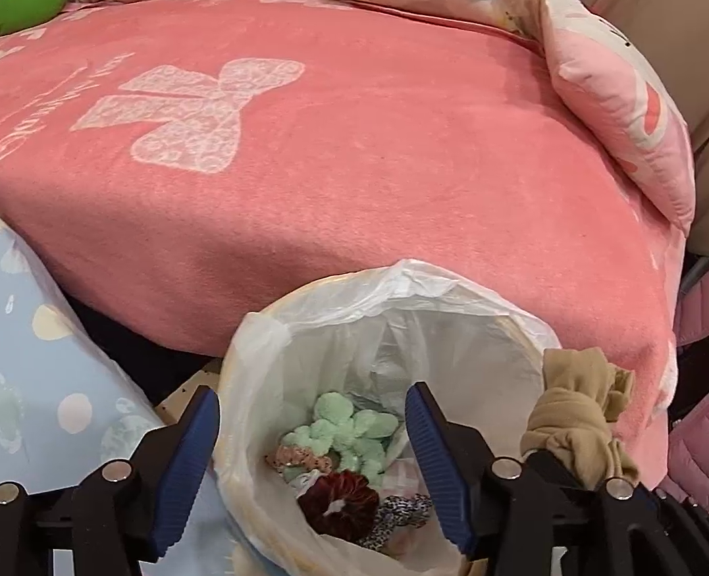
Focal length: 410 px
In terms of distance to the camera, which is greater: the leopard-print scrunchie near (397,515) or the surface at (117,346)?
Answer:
The surface at (117,346).
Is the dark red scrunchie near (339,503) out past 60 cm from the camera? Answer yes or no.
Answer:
No.
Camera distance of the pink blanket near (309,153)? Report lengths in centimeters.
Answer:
Approximately 36.7 cm.
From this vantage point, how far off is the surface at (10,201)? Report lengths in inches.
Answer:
Approximately 13.0 in.
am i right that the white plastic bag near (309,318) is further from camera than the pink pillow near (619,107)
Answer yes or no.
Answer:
No.
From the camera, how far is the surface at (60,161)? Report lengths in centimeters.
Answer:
Approximately 31.4 cm.
